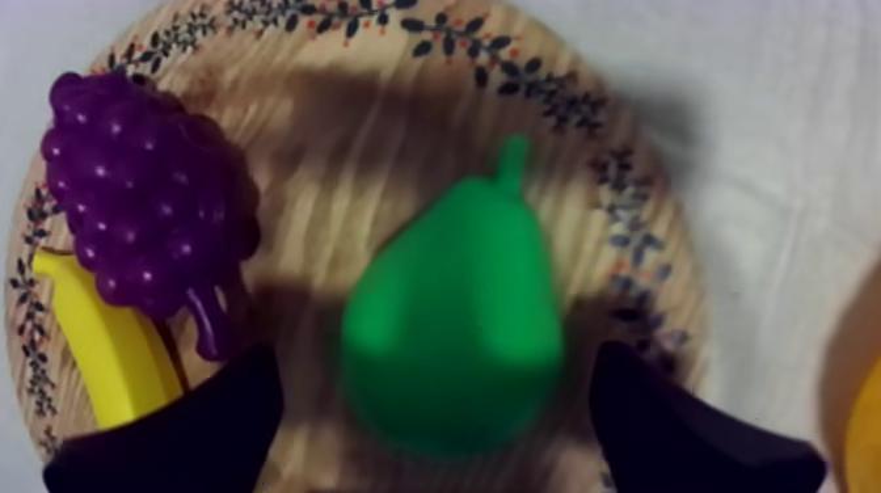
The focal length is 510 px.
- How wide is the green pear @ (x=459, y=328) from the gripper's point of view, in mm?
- 58 mm
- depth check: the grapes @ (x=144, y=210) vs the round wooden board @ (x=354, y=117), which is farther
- The round wooden board
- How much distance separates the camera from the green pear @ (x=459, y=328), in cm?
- 12.1 cm
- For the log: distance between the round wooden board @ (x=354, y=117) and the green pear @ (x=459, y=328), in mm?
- 91 mm
